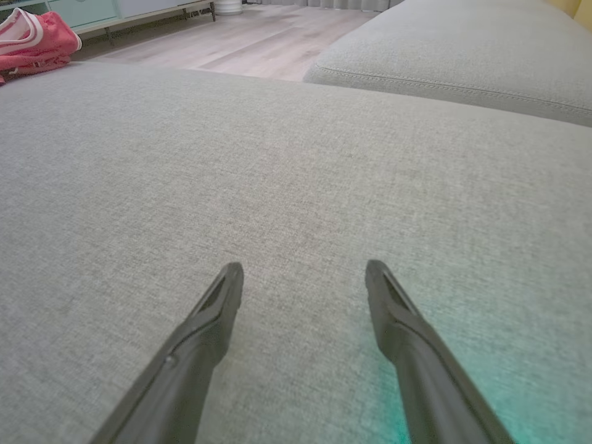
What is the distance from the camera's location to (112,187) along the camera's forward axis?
0.17 meters

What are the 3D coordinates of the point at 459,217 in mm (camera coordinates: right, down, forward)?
(76, -2, 140)

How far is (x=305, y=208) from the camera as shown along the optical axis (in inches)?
5.79

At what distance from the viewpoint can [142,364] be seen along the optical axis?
9.5 centimetres

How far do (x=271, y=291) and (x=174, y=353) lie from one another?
0.152 ft

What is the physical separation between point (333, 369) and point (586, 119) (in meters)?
0.52

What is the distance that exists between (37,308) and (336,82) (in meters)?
0.50

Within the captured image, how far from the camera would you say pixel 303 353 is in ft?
0.31

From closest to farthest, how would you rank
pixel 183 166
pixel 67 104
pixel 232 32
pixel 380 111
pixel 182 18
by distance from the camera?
1. pixel 183 166
2. pixel 380 111
3. pixel 67 104
4. pixel 232 32
5. pixel 182 18

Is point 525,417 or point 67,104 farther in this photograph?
point 67,104

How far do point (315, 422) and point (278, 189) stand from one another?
10.8 centimetres

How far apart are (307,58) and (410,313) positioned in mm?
1999

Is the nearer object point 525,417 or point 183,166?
point 525,417

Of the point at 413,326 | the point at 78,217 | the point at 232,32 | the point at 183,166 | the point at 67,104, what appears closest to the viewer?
the point at 413,326

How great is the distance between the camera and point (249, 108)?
24.2cm

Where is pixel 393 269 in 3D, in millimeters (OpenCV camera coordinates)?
(38, 19, 119)

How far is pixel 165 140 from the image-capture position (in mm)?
204

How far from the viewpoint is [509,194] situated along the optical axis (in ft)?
0.50

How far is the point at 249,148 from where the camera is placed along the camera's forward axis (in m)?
0.19

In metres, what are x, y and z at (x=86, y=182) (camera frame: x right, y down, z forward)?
(-0.116, -0.022, 0.171)

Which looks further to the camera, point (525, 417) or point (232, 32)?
point (232, 32)

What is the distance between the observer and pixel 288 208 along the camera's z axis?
14.7cm

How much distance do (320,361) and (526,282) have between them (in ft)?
0.28
